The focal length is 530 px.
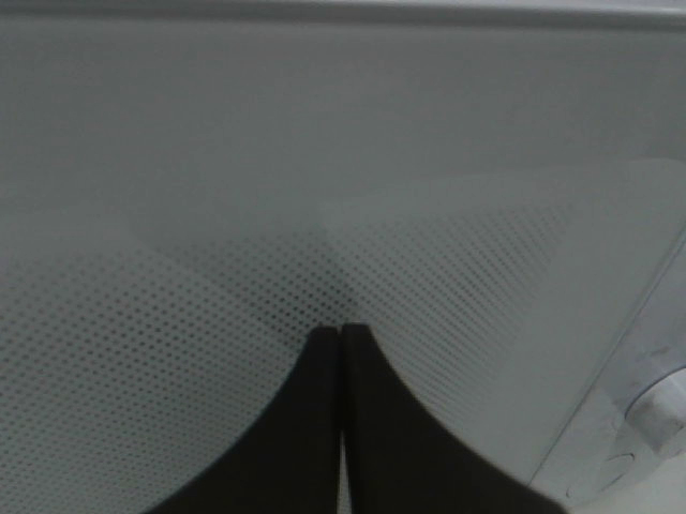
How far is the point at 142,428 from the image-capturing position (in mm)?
120

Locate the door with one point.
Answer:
(321, 161)

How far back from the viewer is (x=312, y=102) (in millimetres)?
95

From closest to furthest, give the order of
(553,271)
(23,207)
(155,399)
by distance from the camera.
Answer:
(23,207) < (155,399) < (553,271)

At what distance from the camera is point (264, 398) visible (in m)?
0.13

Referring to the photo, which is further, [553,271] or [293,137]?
[553,271]

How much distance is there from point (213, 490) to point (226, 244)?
0.05 metres

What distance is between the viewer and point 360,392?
0.09 m

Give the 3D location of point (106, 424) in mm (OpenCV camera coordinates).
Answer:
(-51, 41, 115)

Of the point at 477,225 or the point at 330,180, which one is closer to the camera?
the point at 330,180

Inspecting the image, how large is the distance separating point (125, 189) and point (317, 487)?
5.8 cm

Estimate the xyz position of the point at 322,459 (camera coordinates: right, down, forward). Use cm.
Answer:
(-0.2, 3.0, 7.0)

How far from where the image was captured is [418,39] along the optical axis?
9.6cm

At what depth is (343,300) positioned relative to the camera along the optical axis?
0.403 ft

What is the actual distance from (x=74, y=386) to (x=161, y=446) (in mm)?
28

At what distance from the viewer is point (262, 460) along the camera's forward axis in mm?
70

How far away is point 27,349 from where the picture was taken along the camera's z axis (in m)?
0.10

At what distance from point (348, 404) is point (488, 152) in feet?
0.20
